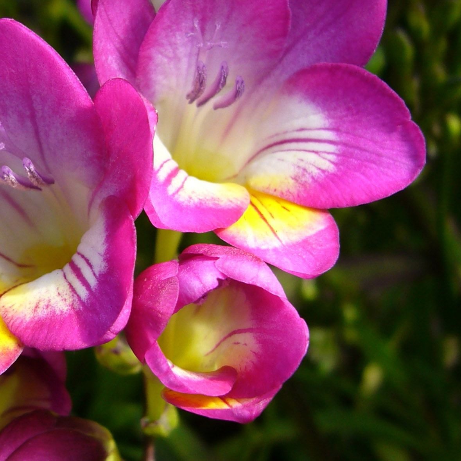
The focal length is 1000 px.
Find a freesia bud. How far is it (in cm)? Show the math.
Location: (216, 332)
Endpoints: (152, 266), (276, 391)
Size in the image = √((276 - 152)² + (391 - 266)²) = 176 px
Physical size ≈ 2.4 cm
Depth = focal length · physical size / size in the image = 1000 · 2.4 / 176 = 13.6 cm
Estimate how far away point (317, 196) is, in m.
0.146
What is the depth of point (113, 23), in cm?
14.6
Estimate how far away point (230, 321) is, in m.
0.142
